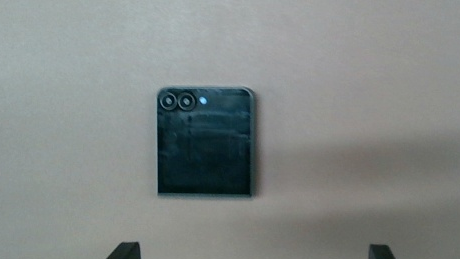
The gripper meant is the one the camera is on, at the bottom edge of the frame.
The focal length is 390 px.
Prompt: To point the jaws dead-on at the black phone, how much should they move horizontally and vertically in the gripper frame? Roughly is fine. Don't use digits.
Response: forty-six millimetres left / thirty-nine millimetres up

Prompt: tcp to the black phone along the approach axis, how far
Roughly is fine. Don't use digits.
Response: one hundred twenty-five millimetres

